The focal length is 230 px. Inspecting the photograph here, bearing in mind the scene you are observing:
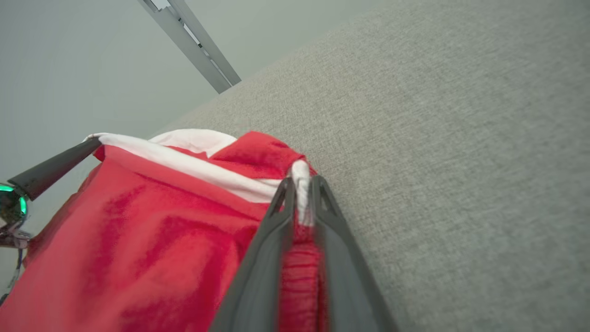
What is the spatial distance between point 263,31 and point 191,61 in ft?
0.611

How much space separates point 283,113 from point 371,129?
0.074 metres

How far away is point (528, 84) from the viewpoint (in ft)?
0.326

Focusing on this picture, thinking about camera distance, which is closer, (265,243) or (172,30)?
(265,243)

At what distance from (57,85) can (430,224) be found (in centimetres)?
81.3

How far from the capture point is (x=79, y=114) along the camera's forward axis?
596 mm

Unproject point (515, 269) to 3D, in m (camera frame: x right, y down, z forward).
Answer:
(0.068, 0.032, 0.067)

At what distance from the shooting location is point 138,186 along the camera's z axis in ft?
0.456

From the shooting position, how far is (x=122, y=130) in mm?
647

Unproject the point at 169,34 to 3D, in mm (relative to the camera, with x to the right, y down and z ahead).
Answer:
(-277, -294, 500)

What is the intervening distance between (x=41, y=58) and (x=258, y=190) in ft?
2.373

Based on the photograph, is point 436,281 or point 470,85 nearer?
point 436,281

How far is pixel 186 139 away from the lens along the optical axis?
0.542ft

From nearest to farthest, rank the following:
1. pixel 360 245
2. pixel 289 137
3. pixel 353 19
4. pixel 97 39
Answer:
1. pixel 360 245
2. pixel 289 137
3. pixel 353 19
4. pixel 97 39

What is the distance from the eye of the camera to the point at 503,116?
0.096m

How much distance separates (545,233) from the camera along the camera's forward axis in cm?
6.8

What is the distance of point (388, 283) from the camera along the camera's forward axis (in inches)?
3.15

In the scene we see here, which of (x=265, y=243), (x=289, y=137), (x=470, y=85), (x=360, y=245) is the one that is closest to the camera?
(x=265, y=243)

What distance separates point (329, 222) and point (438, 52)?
0.135 metres

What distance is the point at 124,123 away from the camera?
2.086 ft

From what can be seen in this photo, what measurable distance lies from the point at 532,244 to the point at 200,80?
0.649m

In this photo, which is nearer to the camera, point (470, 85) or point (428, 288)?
point (428, 288)

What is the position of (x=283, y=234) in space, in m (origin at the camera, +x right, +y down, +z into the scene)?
(-0.003, 0.022, 0.073)
